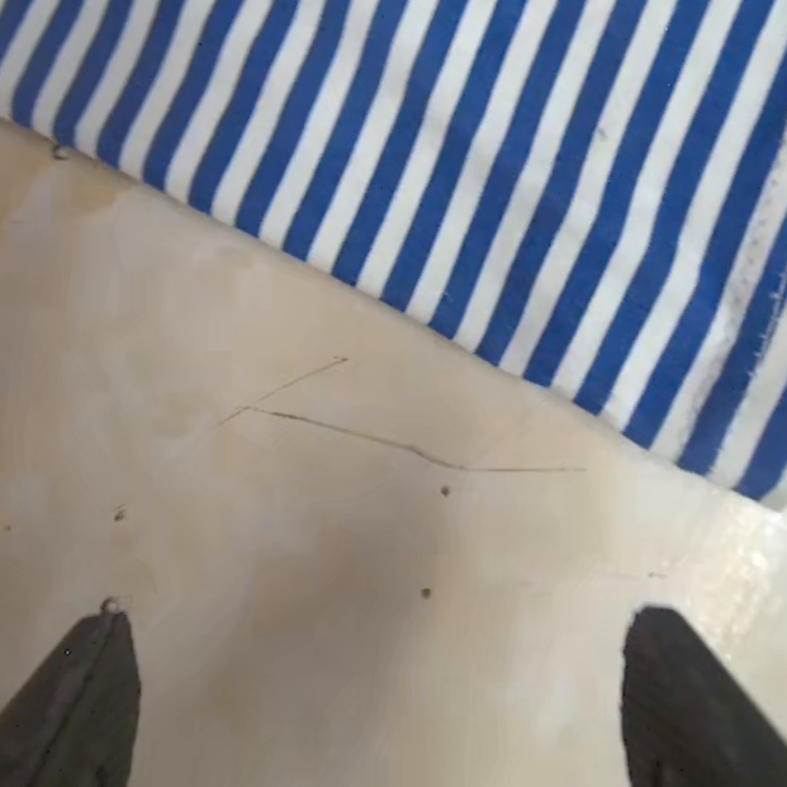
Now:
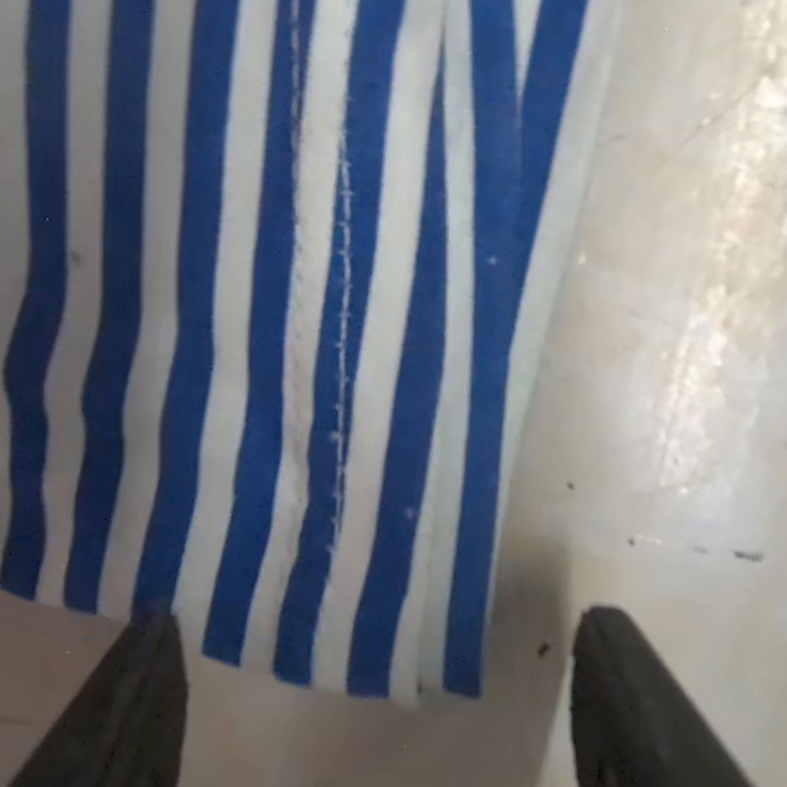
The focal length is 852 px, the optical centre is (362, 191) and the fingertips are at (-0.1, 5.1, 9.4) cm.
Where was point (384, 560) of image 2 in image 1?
out of view
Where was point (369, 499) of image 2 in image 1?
out of view
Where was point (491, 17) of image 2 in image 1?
out of view
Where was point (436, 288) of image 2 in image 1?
out of view
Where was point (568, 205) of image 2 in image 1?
out of view
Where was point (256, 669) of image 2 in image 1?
[663, 455]
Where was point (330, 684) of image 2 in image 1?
[726, 476]
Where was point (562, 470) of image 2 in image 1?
out of view
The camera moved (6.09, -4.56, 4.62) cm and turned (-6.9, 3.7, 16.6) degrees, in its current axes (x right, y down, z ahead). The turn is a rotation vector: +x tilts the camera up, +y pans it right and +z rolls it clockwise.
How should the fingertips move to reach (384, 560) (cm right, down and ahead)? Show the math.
Match in image 1: out of view, so can't triangulate
Depth by eye ≈ 10.6 cm
Right of the camera ≈ 0.3 cm
Down from the camera ≈ 4.3 cm
From the fingertips = (right, down, depth) - fingertips = (0.3, 4.3, 10.6) - (-0.1, 5.1, 9.4) = (0.4, -0.8, 1.2) cm
Between the fingers? maybe
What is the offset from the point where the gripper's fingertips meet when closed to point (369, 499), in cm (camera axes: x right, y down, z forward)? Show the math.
Match in image 1: out of view, so can't triangulate
Depth by eye ≈ 10.5 cm
Right of the camera ≈ 0.1 cm
Down from the camera ≈ 3.6 cm
From the fingertips = (right, down, depth) - fingertips = (0.1, 3.6, 10.5) - (-0.1, 5.1, 9.4) = (0.2, -1.5, 1.1) cm
Between the fingers? no
